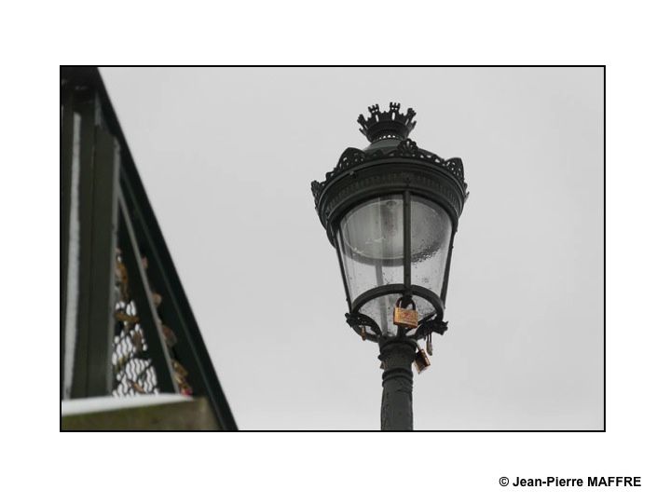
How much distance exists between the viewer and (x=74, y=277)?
781cm

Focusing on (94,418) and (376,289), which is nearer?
(94,418)

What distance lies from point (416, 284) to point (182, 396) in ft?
17.1

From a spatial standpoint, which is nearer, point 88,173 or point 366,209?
point 88,173

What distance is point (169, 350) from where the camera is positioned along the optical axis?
10039 mm

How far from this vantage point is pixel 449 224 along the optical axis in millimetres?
14266

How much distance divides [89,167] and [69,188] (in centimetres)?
25

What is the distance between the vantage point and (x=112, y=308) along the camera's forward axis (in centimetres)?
793

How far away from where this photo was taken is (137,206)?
9477mm

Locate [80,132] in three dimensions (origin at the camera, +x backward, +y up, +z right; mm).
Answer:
(-8562, 365, -782)

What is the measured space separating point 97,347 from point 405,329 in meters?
5.79

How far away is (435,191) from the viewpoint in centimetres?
1409

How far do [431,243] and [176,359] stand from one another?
3.62 metres

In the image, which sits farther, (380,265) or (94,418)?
(380,265)

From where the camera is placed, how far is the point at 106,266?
799 centimetres

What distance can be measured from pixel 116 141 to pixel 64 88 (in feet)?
0.86

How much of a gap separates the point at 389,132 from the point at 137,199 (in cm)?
641

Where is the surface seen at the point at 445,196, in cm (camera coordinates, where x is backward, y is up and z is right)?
(-1424, 28, 56)

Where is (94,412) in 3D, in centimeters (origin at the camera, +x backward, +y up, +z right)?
(-754, -43, -65)

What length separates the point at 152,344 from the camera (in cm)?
948

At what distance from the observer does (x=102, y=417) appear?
760cm
